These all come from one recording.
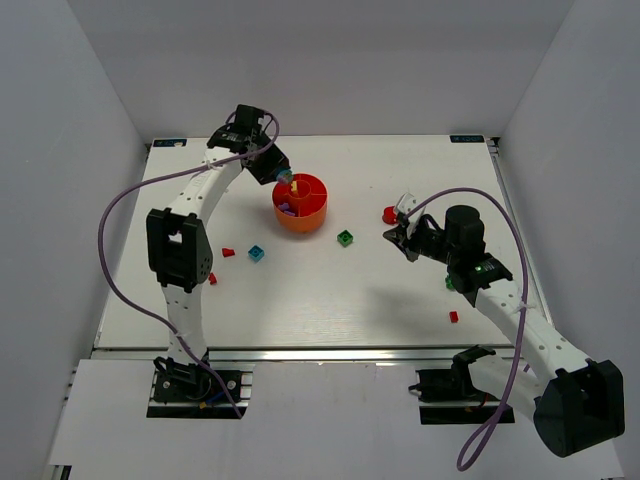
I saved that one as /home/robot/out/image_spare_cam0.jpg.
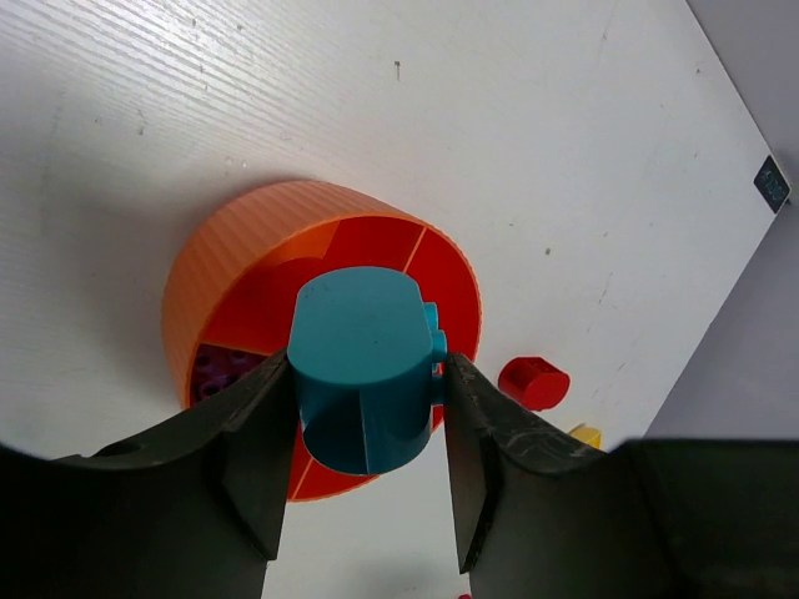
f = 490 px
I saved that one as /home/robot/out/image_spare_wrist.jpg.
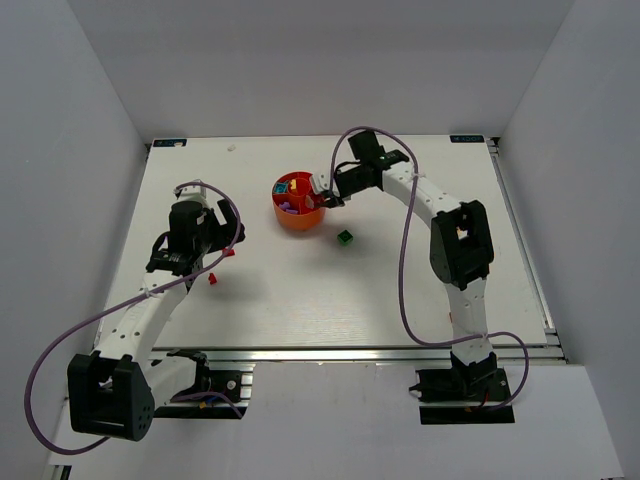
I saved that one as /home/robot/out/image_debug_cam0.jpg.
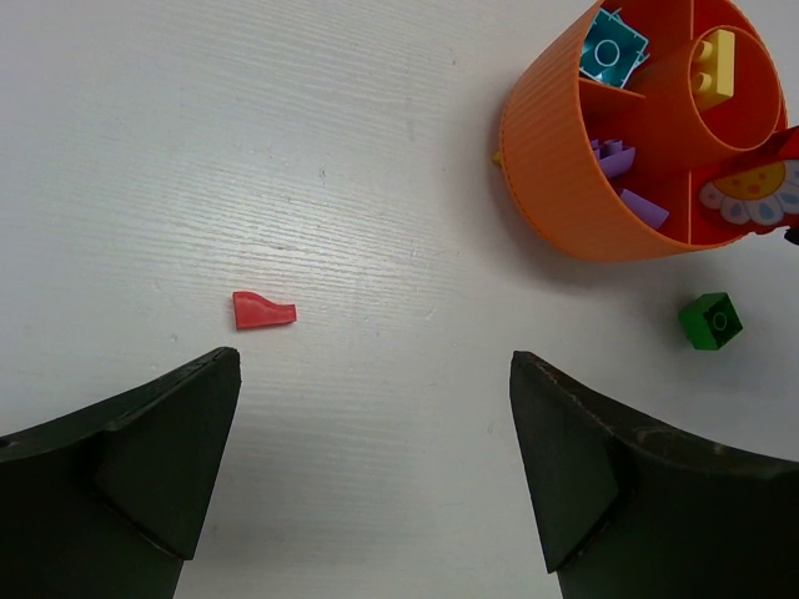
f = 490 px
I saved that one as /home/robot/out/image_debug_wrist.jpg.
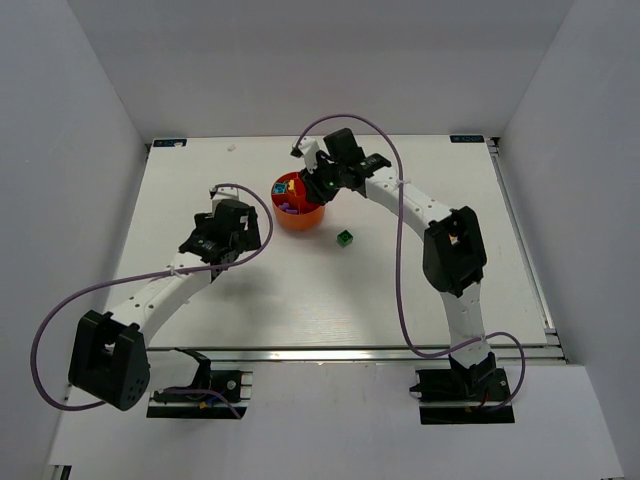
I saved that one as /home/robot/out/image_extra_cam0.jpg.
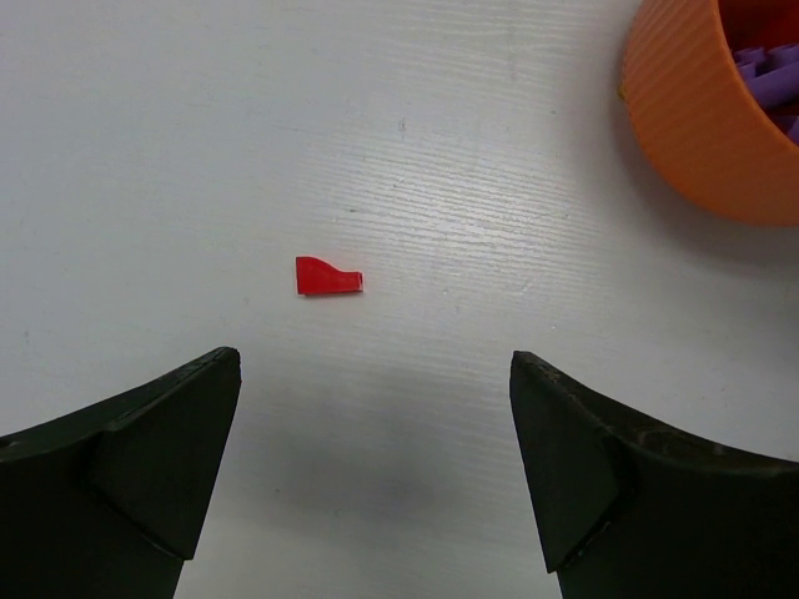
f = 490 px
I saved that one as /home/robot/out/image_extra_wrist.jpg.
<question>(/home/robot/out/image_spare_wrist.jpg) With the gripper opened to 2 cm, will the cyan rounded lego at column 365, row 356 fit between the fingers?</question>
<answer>No.</answer>
